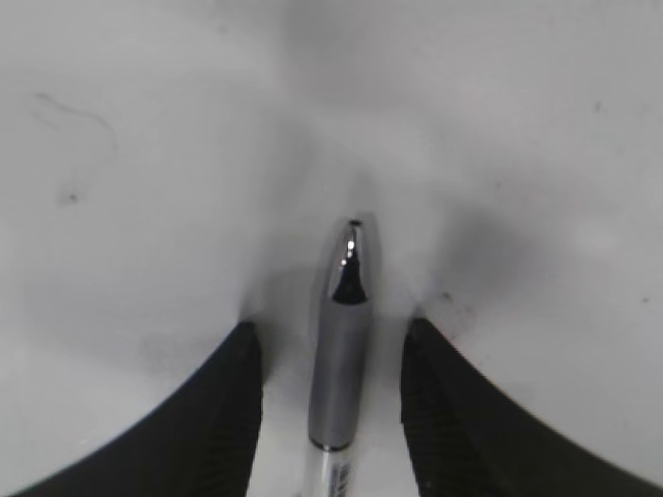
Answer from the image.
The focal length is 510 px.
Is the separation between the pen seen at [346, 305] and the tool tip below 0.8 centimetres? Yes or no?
no
